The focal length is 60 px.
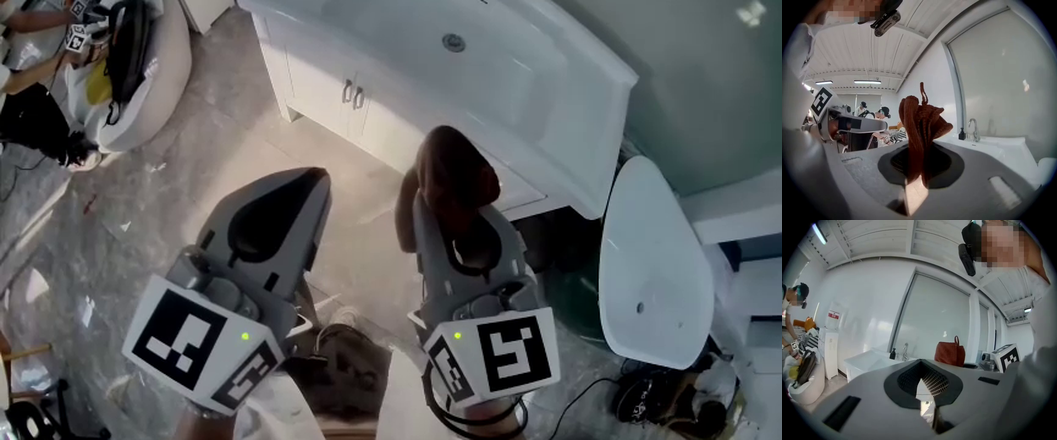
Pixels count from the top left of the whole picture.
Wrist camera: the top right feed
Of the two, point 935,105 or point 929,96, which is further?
point 929,96

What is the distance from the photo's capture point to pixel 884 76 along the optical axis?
2.357 metres

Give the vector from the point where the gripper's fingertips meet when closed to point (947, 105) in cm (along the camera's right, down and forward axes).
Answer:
(41.8, -8.6, 83.7)

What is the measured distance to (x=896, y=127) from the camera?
123.16 inches

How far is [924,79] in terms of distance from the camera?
1504 mm

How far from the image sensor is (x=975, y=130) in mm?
525

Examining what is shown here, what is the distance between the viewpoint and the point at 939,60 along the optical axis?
1.049m

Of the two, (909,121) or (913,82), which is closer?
(909,121)

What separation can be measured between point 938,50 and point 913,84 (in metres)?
1.320

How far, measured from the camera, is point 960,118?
839 mm

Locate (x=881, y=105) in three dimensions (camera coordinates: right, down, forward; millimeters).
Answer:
(-2500, -139, 3819)

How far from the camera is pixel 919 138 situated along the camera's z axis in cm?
7.3

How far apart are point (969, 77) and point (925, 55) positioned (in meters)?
1.346

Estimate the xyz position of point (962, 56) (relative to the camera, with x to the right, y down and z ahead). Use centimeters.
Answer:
(69.7, -84.8, 79.2)

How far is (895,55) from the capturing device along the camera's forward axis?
158.4 centimetres

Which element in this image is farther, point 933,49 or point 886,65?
point 886,65

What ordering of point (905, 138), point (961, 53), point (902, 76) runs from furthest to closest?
point (902, 76) > point (905, 138) > point (961, 53)

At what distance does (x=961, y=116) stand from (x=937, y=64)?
1057 millimetres

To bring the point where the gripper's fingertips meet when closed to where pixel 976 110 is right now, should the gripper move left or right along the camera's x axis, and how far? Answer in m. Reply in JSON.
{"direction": "right", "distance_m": 0.736}

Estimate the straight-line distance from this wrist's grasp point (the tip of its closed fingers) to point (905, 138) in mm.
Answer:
1709

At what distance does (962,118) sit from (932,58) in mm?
1373

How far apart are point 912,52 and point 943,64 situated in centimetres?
124.2

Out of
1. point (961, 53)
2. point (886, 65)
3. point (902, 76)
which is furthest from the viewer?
point (902, 76)

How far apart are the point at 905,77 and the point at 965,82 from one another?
2603 mm

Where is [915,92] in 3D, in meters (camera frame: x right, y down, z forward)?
(-0.160, -0.477, 1.958)

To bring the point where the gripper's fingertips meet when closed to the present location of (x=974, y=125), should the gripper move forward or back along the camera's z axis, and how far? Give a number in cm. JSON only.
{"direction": "forward", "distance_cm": 60.3}

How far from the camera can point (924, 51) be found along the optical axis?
1525mm
